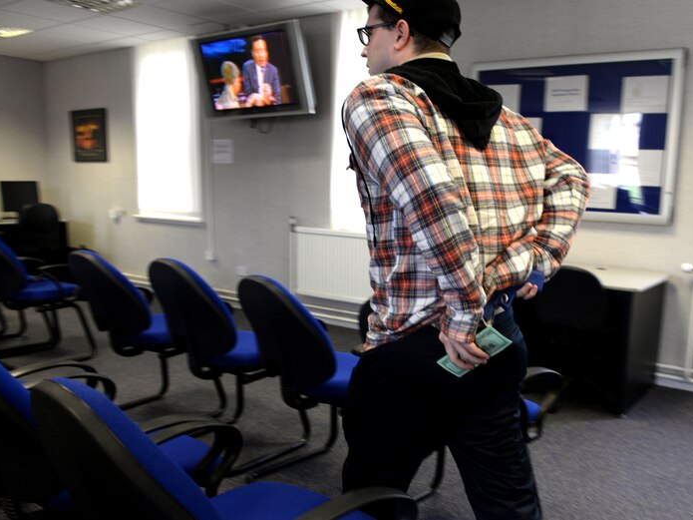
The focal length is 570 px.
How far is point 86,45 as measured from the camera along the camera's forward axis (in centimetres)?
583

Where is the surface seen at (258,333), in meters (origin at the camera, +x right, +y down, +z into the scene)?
(-0.32, 0.27, 2.07)

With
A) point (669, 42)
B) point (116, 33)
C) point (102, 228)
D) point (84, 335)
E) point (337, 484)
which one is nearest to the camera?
point (337, 484)

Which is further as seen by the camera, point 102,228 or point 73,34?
point 102,228

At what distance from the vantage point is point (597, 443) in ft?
8.55

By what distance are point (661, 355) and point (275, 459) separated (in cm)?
235

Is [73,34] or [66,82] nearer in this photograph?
[73,34]

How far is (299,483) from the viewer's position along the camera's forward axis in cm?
221

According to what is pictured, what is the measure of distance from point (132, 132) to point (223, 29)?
1674 mm

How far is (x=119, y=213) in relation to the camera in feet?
20.4

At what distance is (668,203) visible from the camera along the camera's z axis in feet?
10.5

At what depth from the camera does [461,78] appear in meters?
1.12

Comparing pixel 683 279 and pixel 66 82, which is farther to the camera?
pixel 66 82

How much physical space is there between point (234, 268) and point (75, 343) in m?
1.59

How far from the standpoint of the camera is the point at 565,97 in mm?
3433

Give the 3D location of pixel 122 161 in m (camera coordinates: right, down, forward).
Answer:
(-2.39, -1.05, 6.12)

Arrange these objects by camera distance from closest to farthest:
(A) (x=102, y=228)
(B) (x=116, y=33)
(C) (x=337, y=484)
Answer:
(C) (x=337, y=484) < (B) (x=116, y=33) < (A) (x=102, y=228)

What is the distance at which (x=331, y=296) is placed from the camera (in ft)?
15.0

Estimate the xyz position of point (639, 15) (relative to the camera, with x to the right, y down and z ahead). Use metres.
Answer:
(1.65, -1.37, 3.21)

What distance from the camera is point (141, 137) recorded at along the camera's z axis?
5880 mm

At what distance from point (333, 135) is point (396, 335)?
3.66m

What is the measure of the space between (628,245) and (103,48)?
17.6 ft

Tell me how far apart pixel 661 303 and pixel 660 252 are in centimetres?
30
